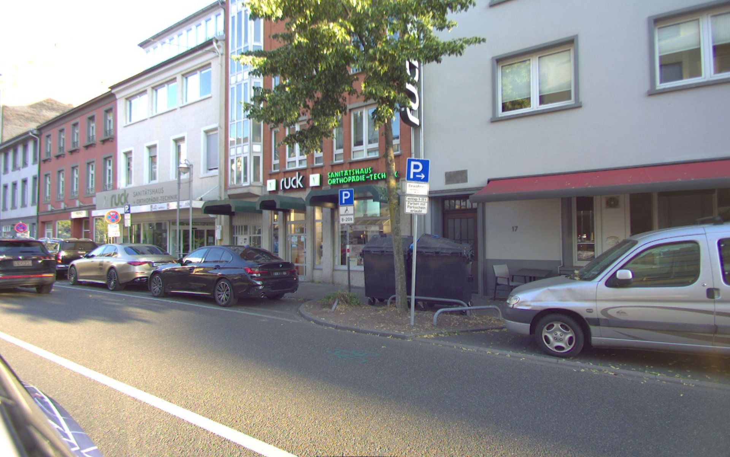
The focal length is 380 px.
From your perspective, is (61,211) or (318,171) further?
(61,211)

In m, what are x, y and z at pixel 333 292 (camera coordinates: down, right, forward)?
(1.89, -0.77, 11.36)

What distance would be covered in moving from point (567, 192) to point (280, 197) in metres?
8.52

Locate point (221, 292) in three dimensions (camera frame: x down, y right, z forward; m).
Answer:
(1.49, -3.23, 8.88)

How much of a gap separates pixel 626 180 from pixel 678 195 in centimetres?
182

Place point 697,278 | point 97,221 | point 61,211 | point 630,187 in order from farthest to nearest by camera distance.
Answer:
point 61,211, point 97,221, point 630,187, point 697,278

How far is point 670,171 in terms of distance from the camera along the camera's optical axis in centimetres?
730

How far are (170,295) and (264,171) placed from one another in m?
5.88

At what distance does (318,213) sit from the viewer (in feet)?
45.0

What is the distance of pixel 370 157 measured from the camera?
40.1 ft

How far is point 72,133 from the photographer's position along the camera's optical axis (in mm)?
25199

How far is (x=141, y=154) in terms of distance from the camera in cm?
2004

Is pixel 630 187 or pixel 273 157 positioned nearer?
pixel 630 187

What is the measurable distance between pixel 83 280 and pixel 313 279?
8.00m

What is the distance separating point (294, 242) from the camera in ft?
45.9

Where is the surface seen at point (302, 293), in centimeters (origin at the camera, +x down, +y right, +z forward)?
(194, -173, 1151)

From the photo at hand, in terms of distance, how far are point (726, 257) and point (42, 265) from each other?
13.8 m

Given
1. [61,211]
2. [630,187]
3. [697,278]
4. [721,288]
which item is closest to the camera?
[721,288]

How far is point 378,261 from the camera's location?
8.78 m

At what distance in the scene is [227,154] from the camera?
15567 mm

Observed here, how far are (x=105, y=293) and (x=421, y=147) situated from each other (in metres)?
10.6

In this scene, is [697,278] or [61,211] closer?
[697,278]

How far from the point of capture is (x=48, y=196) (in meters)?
27.7
